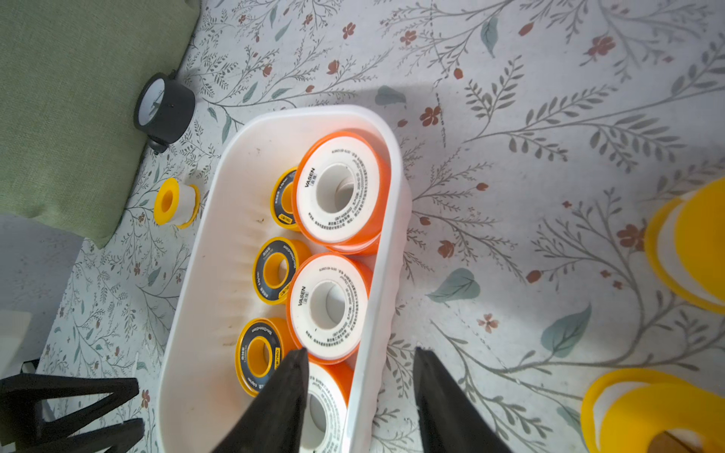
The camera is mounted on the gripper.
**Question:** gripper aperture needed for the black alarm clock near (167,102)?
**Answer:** Around 8.8 centimetres

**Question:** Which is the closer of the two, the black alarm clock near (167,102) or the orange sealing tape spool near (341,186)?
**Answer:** The orange sealing tape spool

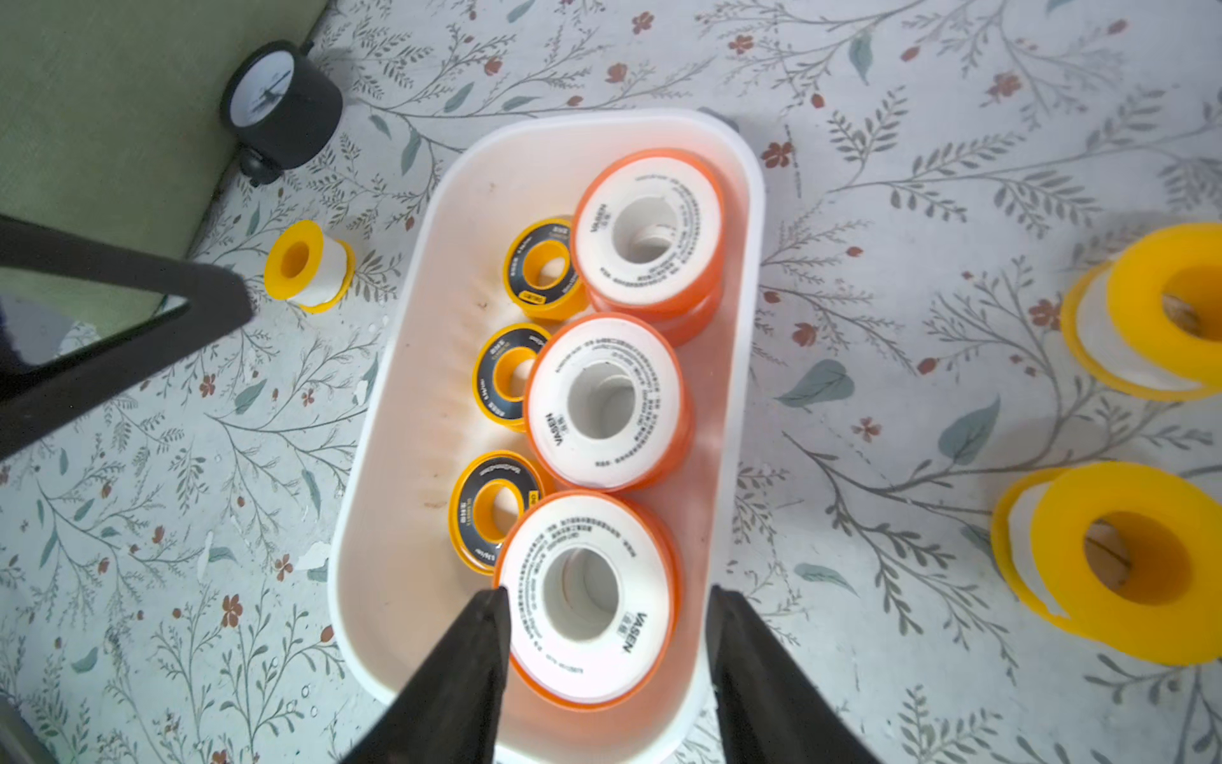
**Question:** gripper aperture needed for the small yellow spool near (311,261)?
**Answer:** Around 6.1 centimetres

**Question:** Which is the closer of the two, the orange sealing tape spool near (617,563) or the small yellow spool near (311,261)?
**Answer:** The orange sealing tape spool

